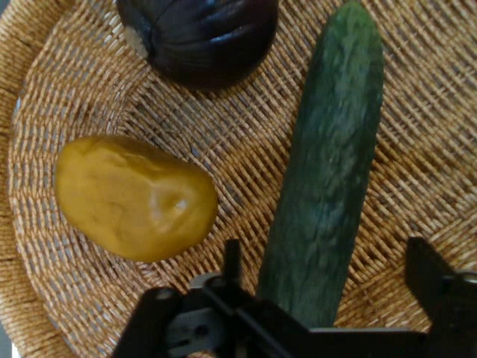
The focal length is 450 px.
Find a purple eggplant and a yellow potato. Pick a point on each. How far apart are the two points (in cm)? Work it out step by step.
Purple eggplant: pixel (197, 37), depth: about 19.7 cm
Yellow potato: pixel (135, 198), depth: about 22.9 cm
Gap across the image: about 7.9 cm
Depth gap = 22.9 - 19.7 = 3.2 cm
Straight-line distance = sqrt(gap across the image^2 + depth gap^2) = sqrt(7.9^2 + 3.2^2) = 8.5 cm
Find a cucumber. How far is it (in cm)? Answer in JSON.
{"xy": [329, 179], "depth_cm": 19.6}
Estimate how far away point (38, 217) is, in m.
0.266
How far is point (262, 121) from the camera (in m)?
0.258
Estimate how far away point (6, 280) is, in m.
0.241
